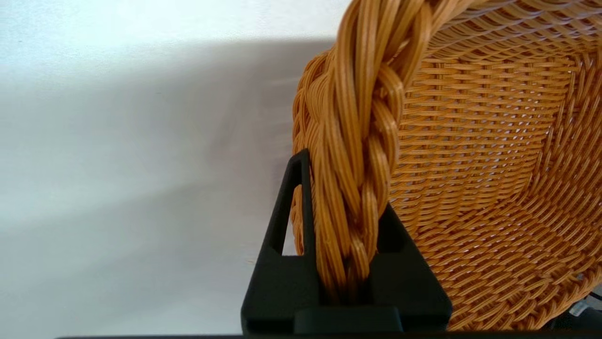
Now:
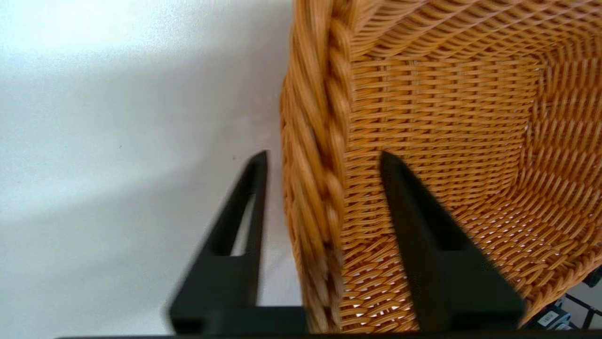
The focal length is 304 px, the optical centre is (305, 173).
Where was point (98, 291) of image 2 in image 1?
[142, 235]
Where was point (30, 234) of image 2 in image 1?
[88, 176]
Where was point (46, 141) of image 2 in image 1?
[103, 88]
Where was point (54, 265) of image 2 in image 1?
[107, 207]
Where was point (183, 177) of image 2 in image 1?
[219, 130]
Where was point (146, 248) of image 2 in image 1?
[185, 197]
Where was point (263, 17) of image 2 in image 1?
out of view
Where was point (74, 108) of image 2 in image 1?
[127, 59]
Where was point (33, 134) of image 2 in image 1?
[93, 82]
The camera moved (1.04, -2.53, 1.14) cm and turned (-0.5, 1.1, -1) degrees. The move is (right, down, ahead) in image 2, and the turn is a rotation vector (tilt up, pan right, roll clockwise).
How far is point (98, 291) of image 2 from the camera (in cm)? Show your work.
In image 1: (142, 235)
Lens distortion: small
With the camera's turn undone = (142, 235) rotated by (0.5, -1.1, 1) degrees = (134, 230)
Shift in y = 230 − 291 = -61 px
Pixels from centre = 230 − 173 = 57 px
Depth = (focal length × move down − pixels from centre × move ahead) / shift = (304 × (-2.53) − 57 × 1.14) / (-61) = (-769.12 − 64.98) / (-61) = -834.1 / (-61) = 13.7 cm
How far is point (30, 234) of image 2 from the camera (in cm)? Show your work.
In image 1: (88, 176)
Lens distortion: small
With the camera's turn undone = (88, 176) rotated by (0.5, -1.1, 1) degrees = (79, 169)
Shift in y = 169 − 234 = -65 px
Pixels from centre = 169 − 173 = -4 px
Depth = (focal length × move down − pixels from centre × move ahead) / shift = (304 × (-2.53) − (-4) × 1.14) / (-65) = (-769.12 − (-4.56)) / (-65) = -764.56 / (-65) = 11.8 cm
